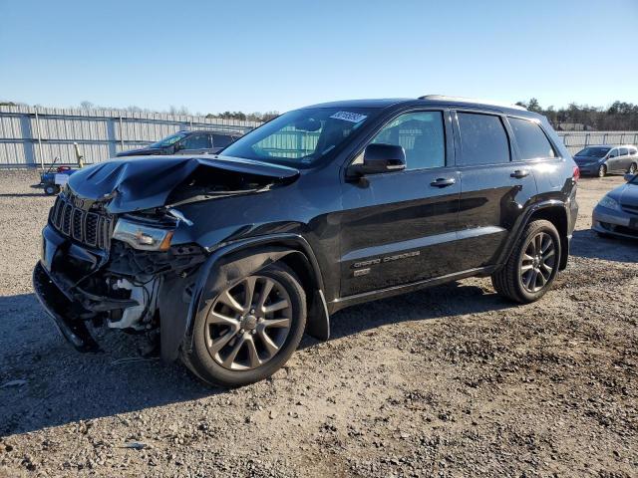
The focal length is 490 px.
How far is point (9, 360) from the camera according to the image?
3520 millimetres

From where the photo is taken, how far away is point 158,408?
301cm

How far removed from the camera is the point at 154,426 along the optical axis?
283cm

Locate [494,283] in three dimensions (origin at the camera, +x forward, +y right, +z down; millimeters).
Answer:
(4988, 1789, 451)

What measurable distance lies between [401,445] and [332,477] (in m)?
0.47

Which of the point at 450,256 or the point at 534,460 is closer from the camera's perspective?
the point at 534,460

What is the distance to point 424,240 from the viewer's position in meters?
4.02

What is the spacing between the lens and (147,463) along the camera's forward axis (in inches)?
99.2

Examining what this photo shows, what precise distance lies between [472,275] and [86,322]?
3.23 m

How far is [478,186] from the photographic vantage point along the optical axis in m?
4.34

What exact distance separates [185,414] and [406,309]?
2527mm

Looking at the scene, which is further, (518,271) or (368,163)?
(518,271)

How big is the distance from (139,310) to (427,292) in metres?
3.32

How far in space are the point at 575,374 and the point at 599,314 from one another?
1.54 metres

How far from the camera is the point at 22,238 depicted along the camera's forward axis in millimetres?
7383

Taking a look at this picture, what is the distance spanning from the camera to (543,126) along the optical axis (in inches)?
206

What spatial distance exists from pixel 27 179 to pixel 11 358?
1586 centimetres

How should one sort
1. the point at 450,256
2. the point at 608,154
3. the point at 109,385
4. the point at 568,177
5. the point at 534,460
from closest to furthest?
the point at 534,460 → the point at 109,385 → the point at 450,256 → the point at 568,177 → the point at 608,154

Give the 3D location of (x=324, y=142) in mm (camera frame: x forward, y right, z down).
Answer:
(3826, 43, -750)

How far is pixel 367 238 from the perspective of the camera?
3.67m

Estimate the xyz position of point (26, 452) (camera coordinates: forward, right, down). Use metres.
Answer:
(2.56, -1.53, 1.12)

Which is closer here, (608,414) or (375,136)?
(608,414)

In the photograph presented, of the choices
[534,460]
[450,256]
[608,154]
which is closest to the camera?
[534,460]
